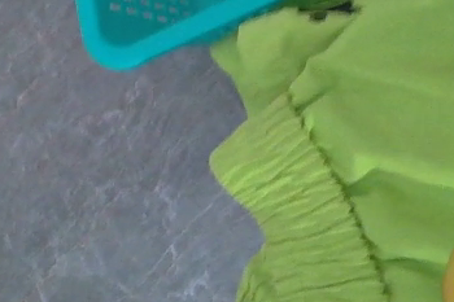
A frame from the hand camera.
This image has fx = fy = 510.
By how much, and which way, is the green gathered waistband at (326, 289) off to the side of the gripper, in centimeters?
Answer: Just about 5.3cm right.
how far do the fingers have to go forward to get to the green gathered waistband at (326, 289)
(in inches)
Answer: 2.8in ahead.
